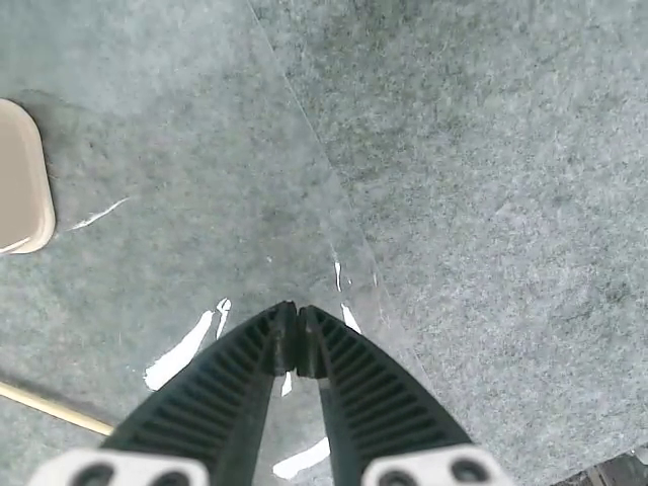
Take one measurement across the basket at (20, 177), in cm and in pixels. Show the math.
Actual size ~ 6.8 cm
Opposite edges: (27, 112), (27, 252)
Size in pixels = 252 - 112 = 140 px
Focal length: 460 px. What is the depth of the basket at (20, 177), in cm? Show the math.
Depth = focal length * actual size / size in pixels = 460 * 6.8 / 140 = 22.3 cm
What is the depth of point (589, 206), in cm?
23.7
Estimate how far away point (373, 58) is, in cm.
21.4
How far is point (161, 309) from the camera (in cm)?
24.3
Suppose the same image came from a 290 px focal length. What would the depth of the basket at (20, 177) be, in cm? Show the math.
Depth = focal length * actual size / size in pixels = 290 * 6.8 / 140 = 14.1 cm
